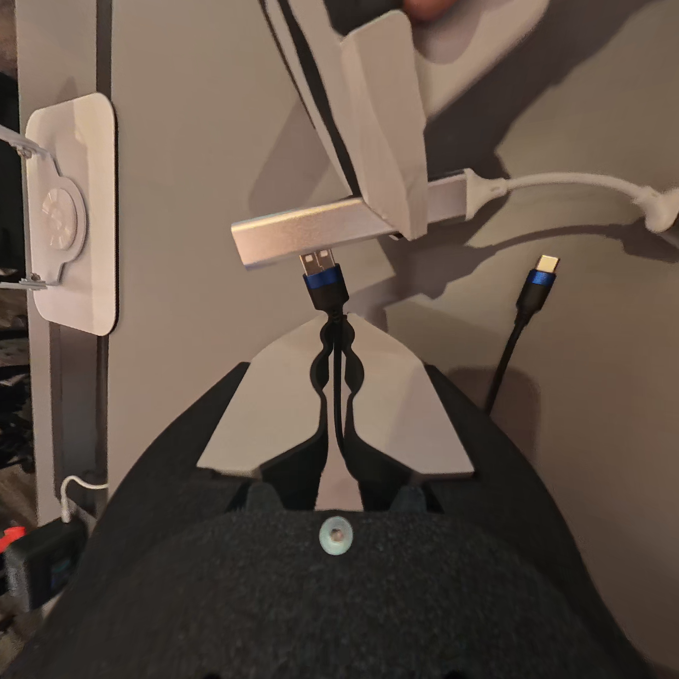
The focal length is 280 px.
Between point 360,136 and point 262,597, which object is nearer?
point 262,597

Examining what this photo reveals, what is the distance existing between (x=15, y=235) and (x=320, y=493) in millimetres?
1122

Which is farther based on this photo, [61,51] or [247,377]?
[61,51]

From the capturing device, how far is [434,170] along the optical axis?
157mm

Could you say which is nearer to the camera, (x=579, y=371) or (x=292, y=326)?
(x=579, y=371)

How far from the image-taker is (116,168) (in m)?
0.266

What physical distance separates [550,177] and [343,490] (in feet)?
0.691

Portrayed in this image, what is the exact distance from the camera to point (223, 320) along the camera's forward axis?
23.1cm

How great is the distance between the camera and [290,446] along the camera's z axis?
0.068 metres

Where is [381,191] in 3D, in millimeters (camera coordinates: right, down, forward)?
(13, -45, 87)

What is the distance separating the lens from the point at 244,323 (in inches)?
8.78

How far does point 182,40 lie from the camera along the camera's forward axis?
220 mm

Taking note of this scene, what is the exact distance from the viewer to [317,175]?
7.30 inches

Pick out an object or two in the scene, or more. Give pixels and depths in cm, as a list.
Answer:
- silver hub [308,235]: 10.2 cm
- grey table [184,184]: 23.4 cm
- white mounting plate [73,220]: 28.7 cm
- blue-banded USB-C plug [540,279]: 13.4 cm

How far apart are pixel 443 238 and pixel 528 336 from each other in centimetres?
6.8

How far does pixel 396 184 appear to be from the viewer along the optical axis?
8.3cm

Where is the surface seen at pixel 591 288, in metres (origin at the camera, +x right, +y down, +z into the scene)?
(0.118, -0.024, 0.134)

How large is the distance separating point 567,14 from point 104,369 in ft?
1.437
